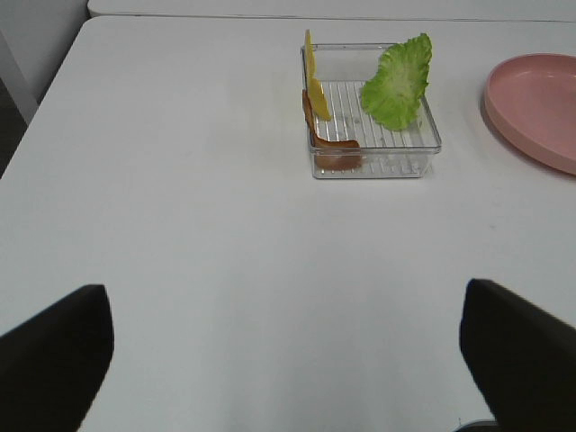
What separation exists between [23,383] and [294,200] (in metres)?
0.377

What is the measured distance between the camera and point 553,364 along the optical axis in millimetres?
85

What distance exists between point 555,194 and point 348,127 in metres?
0.230

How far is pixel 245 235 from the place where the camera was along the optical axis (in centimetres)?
42.3

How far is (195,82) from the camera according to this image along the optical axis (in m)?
0.576

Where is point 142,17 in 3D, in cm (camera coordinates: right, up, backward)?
(-21.6, 26.9, -67.4)

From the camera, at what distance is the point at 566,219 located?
447 mm

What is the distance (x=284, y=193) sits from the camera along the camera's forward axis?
0.460m

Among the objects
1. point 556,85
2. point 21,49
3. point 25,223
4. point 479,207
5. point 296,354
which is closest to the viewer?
point 296,354

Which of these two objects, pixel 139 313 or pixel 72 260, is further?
pixel 72 260

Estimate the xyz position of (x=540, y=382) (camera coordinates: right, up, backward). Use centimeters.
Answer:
(5.1, -3.7, -8.9)

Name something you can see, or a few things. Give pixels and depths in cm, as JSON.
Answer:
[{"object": "lettuce", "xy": [396, 81], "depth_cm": 51.1}]

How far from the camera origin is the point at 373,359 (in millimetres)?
350

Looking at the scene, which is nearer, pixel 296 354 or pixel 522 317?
pixel 522 317

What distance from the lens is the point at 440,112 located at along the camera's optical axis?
55.1 centimetres

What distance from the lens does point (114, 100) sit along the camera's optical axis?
1.798 feet

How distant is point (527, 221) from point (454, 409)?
0.210 meters

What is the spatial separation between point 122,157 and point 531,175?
0.443 m
